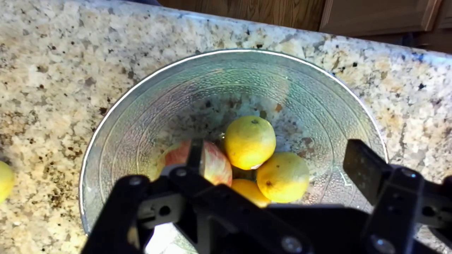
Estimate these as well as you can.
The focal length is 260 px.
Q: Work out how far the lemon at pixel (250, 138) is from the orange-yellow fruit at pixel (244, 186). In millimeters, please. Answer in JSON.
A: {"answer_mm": 72}
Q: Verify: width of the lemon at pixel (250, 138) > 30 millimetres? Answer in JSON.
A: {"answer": true}
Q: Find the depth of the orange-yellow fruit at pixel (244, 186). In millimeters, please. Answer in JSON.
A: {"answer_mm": 311}
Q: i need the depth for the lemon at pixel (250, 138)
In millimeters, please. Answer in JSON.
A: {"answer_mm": 271}
